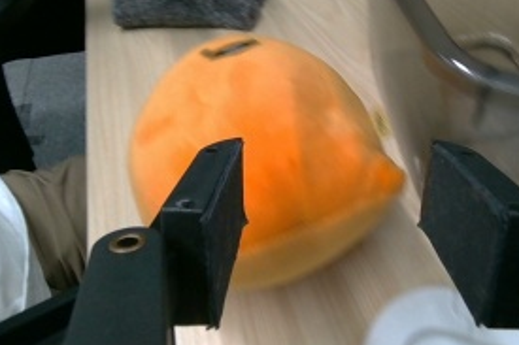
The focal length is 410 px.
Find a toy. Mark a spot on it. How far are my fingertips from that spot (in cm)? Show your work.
Where the fingertips would meet: pixel (326, 163), depth ≈ 11.2 cm
Toy: pixel (272, 131), depth ≈ 17.0 cm
Forward = object depth − fingertip depth = 17.0 − 11.2 = 5.8 cm
Right of the fingertips ≈ -1.8 cm
Down from the fingertips ≈ -1.0 cm
Straight-line distance = √(forward² + right² + down²) = √(5.8² + (-1.8)² + (-1.0)²) = 6.2 cm
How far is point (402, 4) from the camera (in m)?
0.172
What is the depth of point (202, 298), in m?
0.074
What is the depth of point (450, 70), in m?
0.142
